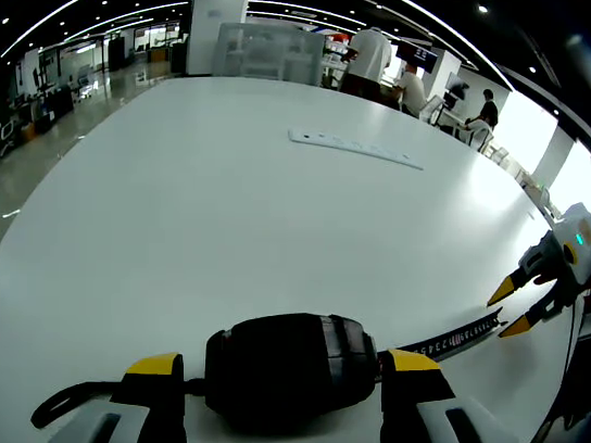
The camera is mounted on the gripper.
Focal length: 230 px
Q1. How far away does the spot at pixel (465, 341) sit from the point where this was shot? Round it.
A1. 16cm.

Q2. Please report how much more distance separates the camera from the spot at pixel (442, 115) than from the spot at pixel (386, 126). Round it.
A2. My estimate is 271cm.

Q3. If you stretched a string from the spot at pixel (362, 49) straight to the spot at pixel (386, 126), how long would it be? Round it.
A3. roughly 290cm

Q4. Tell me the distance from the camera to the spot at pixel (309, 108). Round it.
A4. Maybe 56cm.

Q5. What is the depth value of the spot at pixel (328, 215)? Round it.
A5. Its depth is about 26cm.

